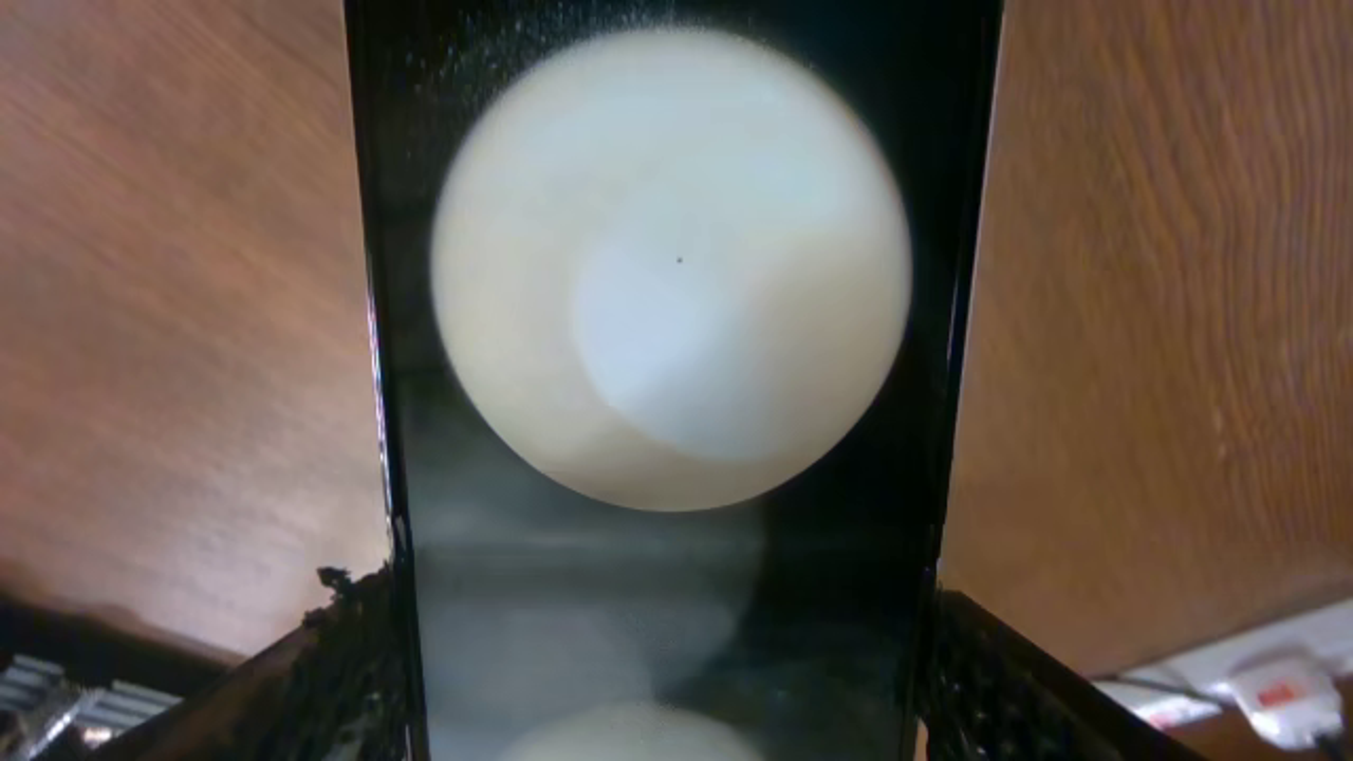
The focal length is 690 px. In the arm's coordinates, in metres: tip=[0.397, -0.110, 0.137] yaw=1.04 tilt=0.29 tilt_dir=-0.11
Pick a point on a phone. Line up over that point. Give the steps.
Phone: at (702, 633)
Going straight down, the gripper lands at: (670, 624)
Error right in the picture ~ 0.004 m
Error up in the picture ~ 0.005 m
Picture right, in the arm's axes = (cos(yaw), sin(yaw)) = (cos(1.04), sin(1.04)) = (0.506, 0.862)
Picture up, in the arm's axes = (-sin(yaw), cos(yaw)) = (-0.862, 0.506)
Move = error right * picture right + error up * picture up = 0.004 * (0.506, 0.862) + 0.005 * (-0.862, 0.506) = (-0.002, 0.006) m
Target = tip + move = (0.397, -0.110) + (-0.002, 0.006) = (0.395, -0.104) m
Distance to move = sqrt((-0.002)**2 + 0.006**2) = 0.006 m
Lined up to begin with (within 0.02 m)? 0.006 < 0.02, so yes
